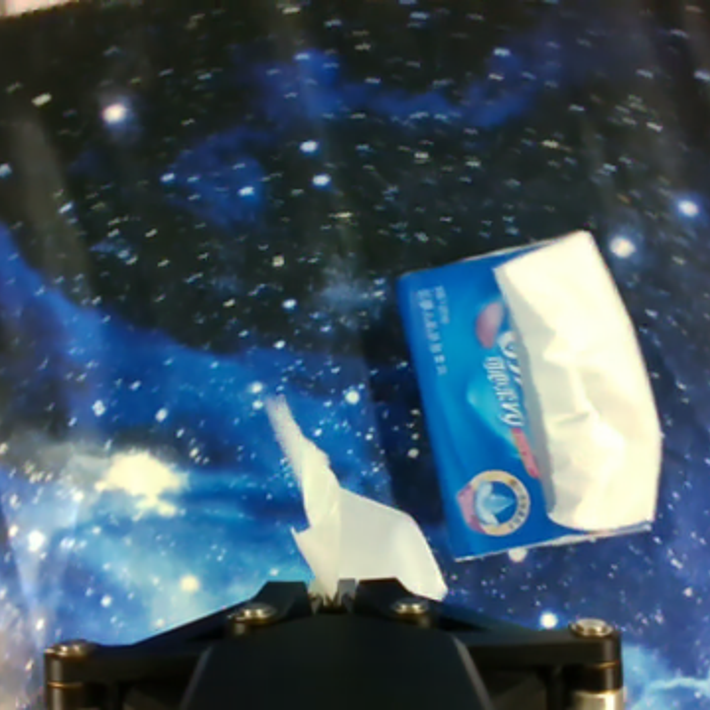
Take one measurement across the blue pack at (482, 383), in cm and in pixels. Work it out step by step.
Actual size ~ 13.5 cm
Edges: (455, 264), (521, 547)
Size in the image = sqrt((521 - 455)**2 + (547 - 264)**2) = 291 px
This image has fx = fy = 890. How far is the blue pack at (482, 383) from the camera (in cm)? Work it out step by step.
Distance = focal length * actual size / size in the image = 890 * 13.5 / 291 = 41.3 cm
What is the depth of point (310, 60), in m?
0.453
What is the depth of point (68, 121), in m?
0.462
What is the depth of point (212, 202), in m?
0.461
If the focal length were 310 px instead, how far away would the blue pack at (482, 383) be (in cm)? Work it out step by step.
Distance = focal length * actual size / size in the image = 310 * 13.5 / 291 = 14.4 cm
